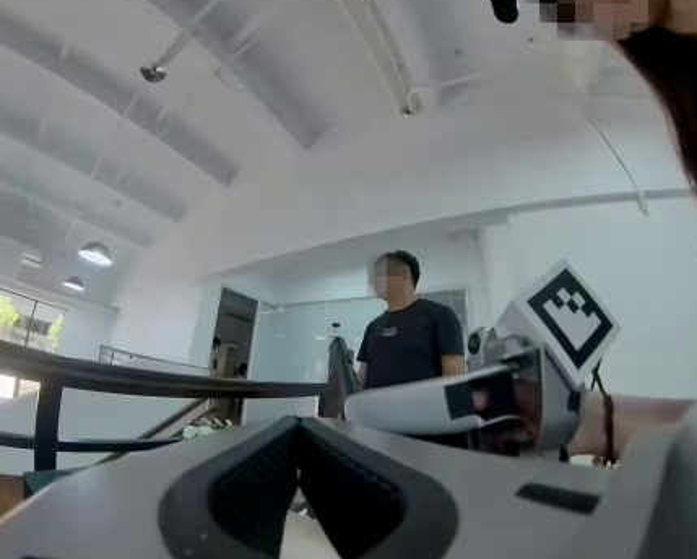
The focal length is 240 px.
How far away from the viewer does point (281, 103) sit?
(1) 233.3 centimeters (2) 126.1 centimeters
(1) 233.3 centimeters
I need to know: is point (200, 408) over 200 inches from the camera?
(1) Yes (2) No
(2) No
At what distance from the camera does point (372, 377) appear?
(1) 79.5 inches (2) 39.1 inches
(2) 39.1 inches
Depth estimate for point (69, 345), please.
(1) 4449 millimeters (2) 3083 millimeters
(2) 3083 millimeters
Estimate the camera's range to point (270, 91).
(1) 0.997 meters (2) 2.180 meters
(2) 2.180 meters
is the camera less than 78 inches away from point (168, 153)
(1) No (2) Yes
(1) No
